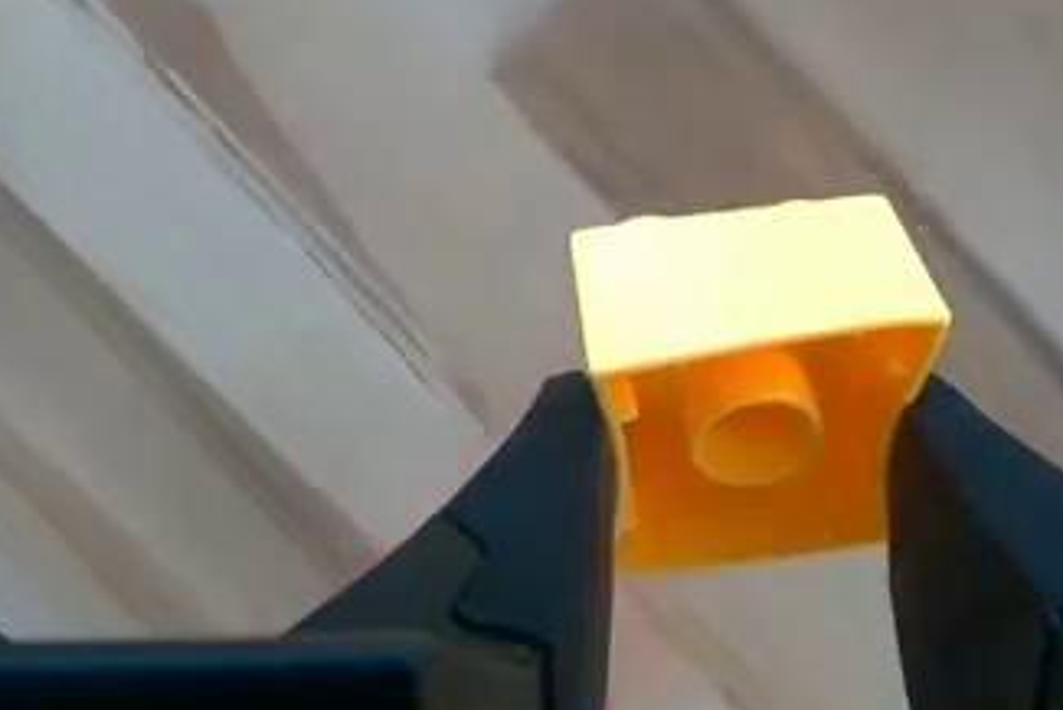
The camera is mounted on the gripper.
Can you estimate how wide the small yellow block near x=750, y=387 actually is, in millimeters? 30 millimeters
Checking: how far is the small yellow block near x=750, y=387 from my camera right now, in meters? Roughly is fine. 0.09 meters
